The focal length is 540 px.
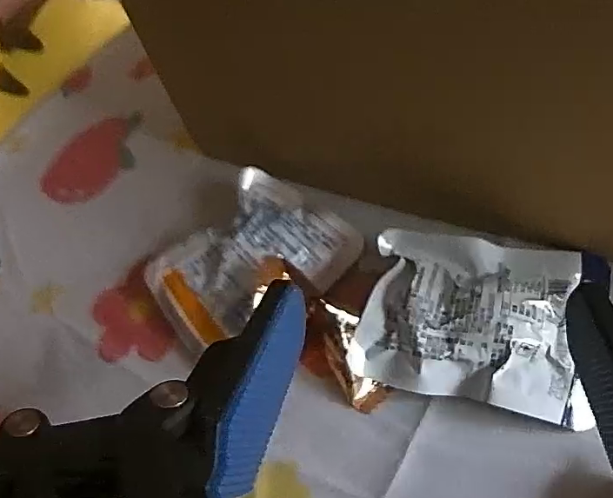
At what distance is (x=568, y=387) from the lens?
0.155 metres

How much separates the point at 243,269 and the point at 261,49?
0.085 meters

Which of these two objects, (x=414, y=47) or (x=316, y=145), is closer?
(x=414, y=47)

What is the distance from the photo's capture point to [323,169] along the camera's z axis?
0.232 m

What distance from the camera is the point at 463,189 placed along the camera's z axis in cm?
19.0

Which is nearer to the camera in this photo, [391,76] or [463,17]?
[463,17]

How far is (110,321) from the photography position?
0.797ft

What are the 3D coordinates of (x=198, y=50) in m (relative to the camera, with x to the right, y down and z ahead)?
(-0.047, -0.079, 0.208)

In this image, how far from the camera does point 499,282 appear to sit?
0.175m

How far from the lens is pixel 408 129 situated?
0.178 m

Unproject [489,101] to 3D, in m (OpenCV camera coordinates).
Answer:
(0.053, -0.043, 0.146)

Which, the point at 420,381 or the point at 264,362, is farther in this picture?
the point at 420,381

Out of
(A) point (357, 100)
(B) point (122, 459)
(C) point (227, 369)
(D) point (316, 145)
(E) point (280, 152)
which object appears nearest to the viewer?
(B) point (122, 459)

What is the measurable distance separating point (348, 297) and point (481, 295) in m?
0.057

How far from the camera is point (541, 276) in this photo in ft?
0.586

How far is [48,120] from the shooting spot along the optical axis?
38.1 cm

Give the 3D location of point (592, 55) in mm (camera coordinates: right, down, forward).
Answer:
(71, -48, 113)

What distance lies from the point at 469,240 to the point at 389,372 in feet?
0.183

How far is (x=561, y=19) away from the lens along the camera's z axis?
0.362 feet

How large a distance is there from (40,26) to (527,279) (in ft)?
2.186

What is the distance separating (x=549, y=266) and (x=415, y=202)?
6.2 cm

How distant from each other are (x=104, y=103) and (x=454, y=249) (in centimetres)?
29.4

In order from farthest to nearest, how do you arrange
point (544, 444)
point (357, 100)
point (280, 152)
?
point (280, 152), point (357, 100), point (544, 444)
